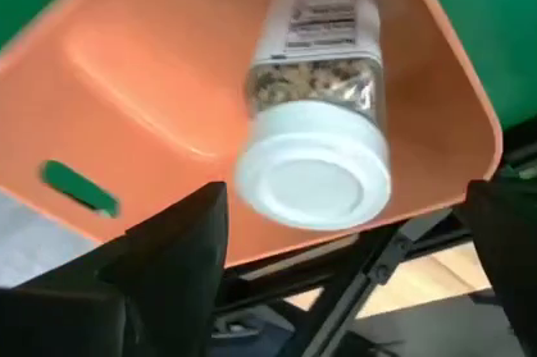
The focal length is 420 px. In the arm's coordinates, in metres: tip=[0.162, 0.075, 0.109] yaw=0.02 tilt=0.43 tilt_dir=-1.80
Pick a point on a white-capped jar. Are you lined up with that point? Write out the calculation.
White-capped jar: at (318, 106)
Going straight down, the gripper lands at: (356, 183)
Offset right in the picture ≈ -0.012 m
Offset up in the picture ≈ 0.016 m
Picture right, in the arm's axes = (cos(yaw), sin(yaw)) = (cos(0.02), sin(0.02)) = (1.000, 0.020)
Picture up, in the arm's axes = (-sin(yaw), cos(yaw)) = (-0.020, 1.000)
Move = offset right × picture right + offset up × picture up = -0.012 × (1.000, 0.020) + 0.016 × (-0.020, 1.000) = (-0.012, 0.016) m
New position = tip + move = (0.162, 0.075) + (-0.012, 0.016) = (0.150, 0.091) m
Distance to move = √((-0.012)² + 0.016²) = 0.02000 m
Lined up (within 0.02 m)? 0.02000 ≥ 0.02, so no
